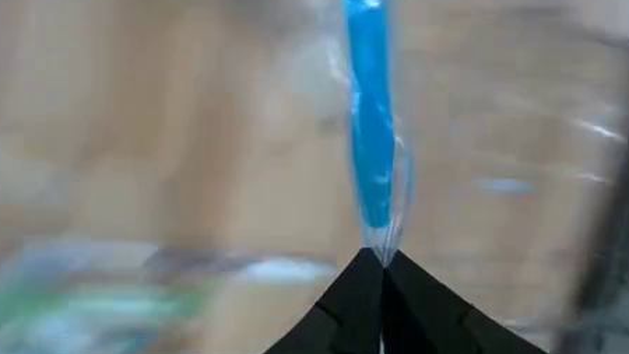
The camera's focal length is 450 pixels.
between the spot at 615,164 and the spot at 327,251 which is further from camera
=> spot at 615,164
What's the distance to the spot at 555,237 from the camera position? Report lengths in inches. Just the number.
=> 14.9
Identify whichever of the spot at 172,139 and the spot at 396,125 lies farther from the camera.
=> spot at 396,125
Tell me the distance from the viewpoint to the spot at 345,200. Report lengths in inches. Just the number.
=> 12.0
From this vantage point, how far off is the spot at 172,265? Report lengths in inches. Just the number.
=> 10.8
